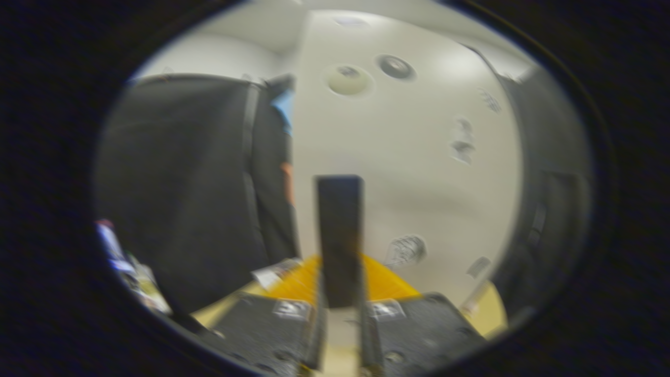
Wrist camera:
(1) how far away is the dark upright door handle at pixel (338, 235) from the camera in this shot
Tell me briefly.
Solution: The camera is 5.2 in from the dark upright door handle at pixel (338, 235).
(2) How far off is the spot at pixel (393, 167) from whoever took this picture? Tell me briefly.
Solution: It's about 6.4 in away.
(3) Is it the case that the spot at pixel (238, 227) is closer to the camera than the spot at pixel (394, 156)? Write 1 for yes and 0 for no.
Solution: 0
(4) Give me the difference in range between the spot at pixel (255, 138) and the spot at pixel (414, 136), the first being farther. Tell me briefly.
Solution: Estimated 32.6 in.
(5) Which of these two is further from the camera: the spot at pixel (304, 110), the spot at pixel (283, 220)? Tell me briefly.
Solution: Probably the spot at pixel (283, 220).
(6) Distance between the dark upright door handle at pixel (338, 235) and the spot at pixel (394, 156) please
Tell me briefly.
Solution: 4.0 in or so.
